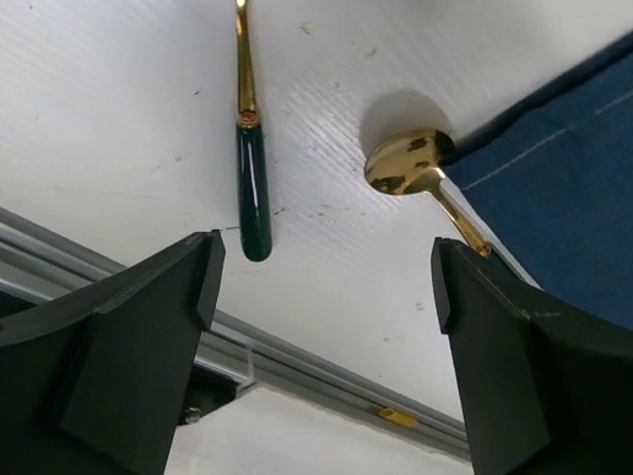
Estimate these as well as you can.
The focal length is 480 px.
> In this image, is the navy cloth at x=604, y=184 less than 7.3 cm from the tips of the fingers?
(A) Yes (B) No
(B) No
